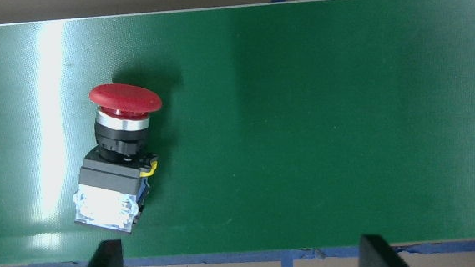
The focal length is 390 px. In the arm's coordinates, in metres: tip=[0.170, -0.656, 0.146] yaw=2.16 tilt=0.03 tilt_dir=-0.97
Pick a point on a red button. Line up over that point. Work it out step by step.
Red button: at (127, 101)
Spot straight below the gripper: (233, 186)
Offset right in the picture ≈ -0.055 m
Offset up in the picture ≈ 0.056 m
Picture right, in the arm's axes = (cos(yaw), sin(yaw)) = (cos(2.16), sin(2.16)) = (-0.556, 0.831)
Picture up, in the arm's axes = (-sin(yaw), cos(yaw)) = (-0.831, -0.556)
Move = offset right × picture right + offset up × picture up = -0.055 × (-0.556, 0.831) + 0.056 × (-0.831, -0.556) = (-0.016, -0.077) m
Goal = tip + move = (0.170, -0.656) + (-0.016, -0.077) = (0.154, -0.733) m
Length of the move = √((-0.016)² + (-0.077)²) = 0.079 m
Lined up before moving (within 0.02 m)? 0.079 ≥ 0.02, so no
